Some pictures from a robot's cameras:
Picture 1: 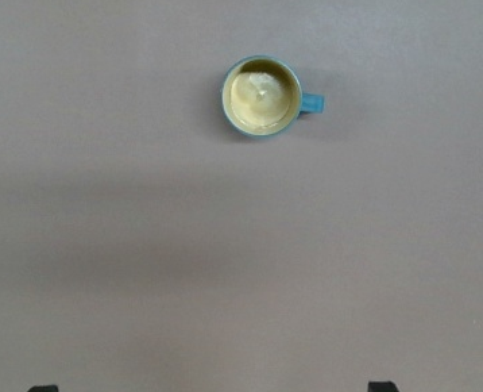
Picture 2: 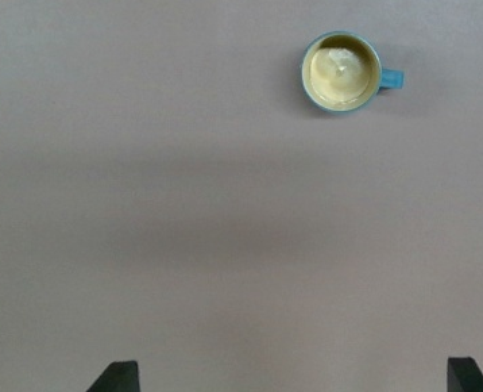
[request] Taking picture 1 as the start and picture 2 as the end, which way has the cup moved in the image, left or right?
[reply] Right
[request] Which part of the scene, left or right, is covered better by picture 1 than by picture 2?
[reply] Right
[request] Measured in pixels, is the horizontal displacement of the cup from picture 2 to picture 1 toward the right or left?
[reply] Left
